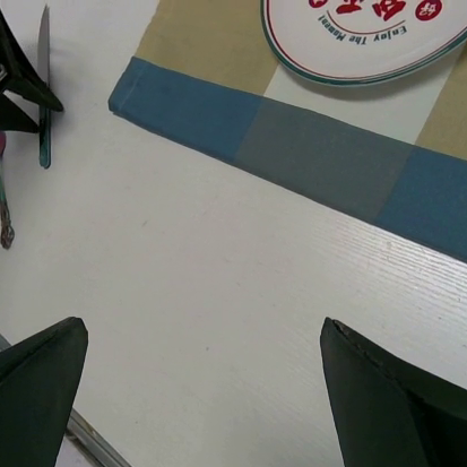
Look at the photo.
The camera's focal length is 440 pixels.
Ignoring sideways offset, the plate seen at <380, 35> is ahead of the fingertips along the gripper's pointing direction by 29.1 cm.
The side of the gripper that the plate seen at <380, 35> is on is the right.
